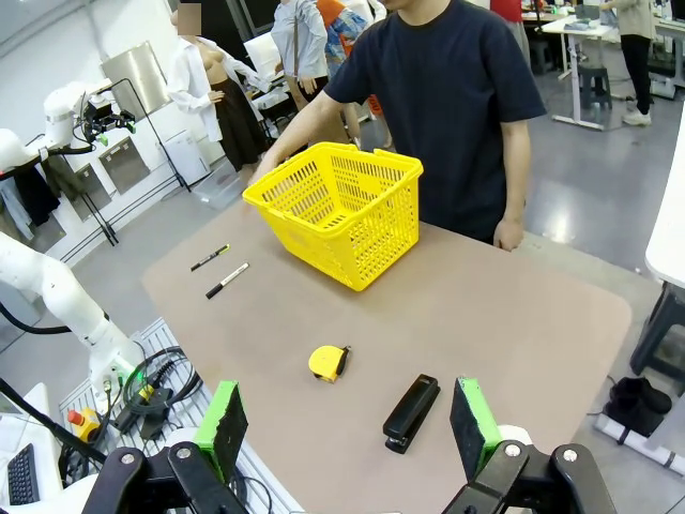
Q1. distance from camera to the point at (261, 347)?
A1. 75.0 cm

Q2. Roughly how far is the point at (54, 16) from the point at (152, 330) in the actual scene?
A2. 407.0 cm

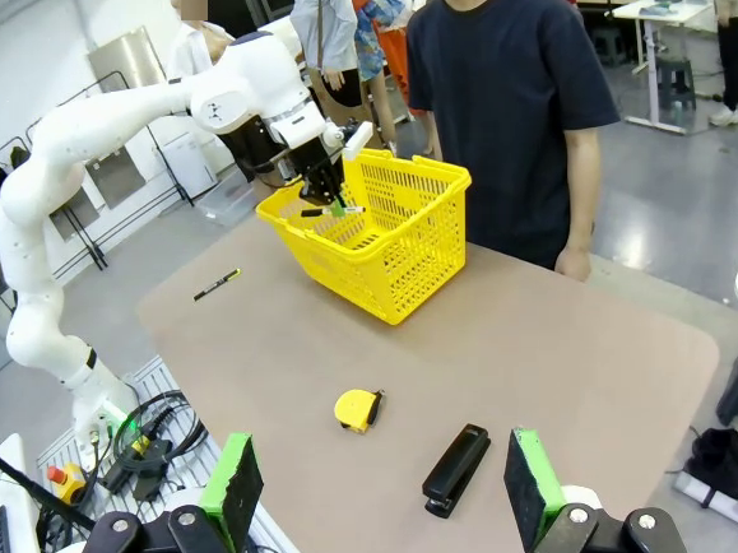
Q3. distance from camera to the point at (363, 50)?
A3. 253.0 cm

Q4. Roughly how far is the point at (186, 180) from the point at (543, 167) in the actual scene?
A4. 385.4 cm

